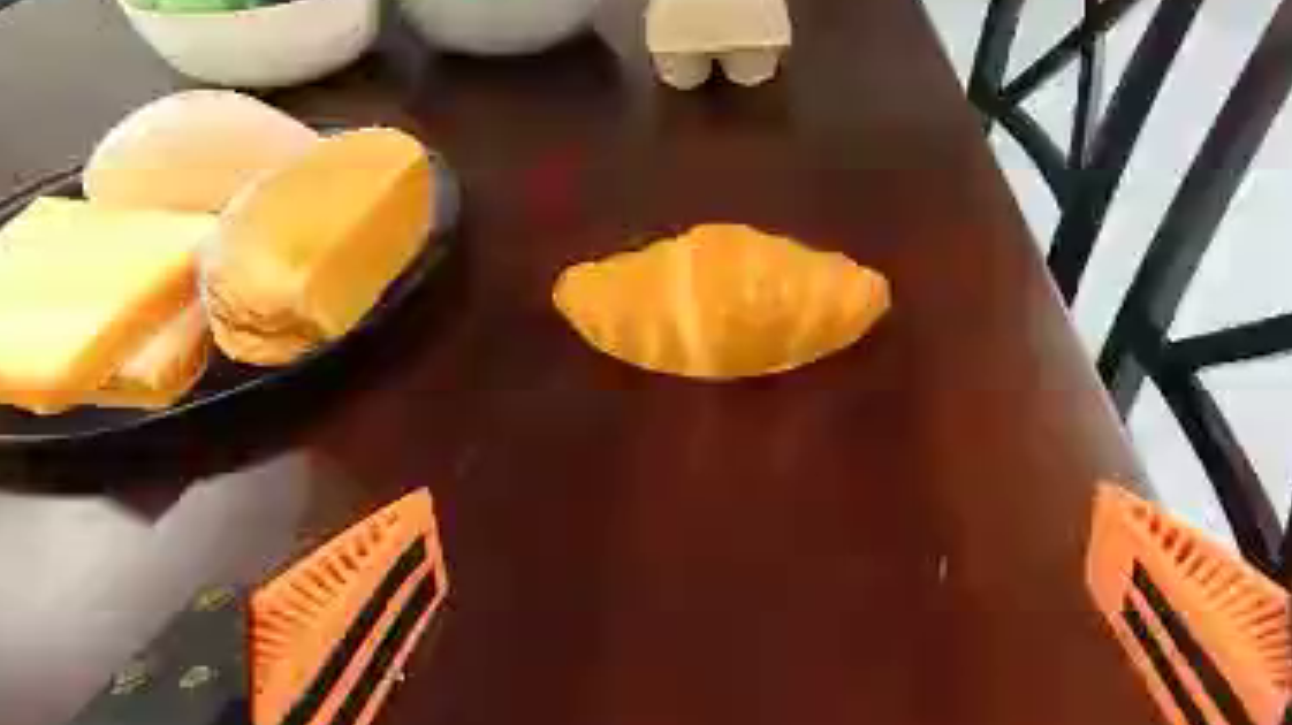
**The golden croissant — how wide is it in reality?**
65mm

**Actual length of the golden croissant, please.**
147mm

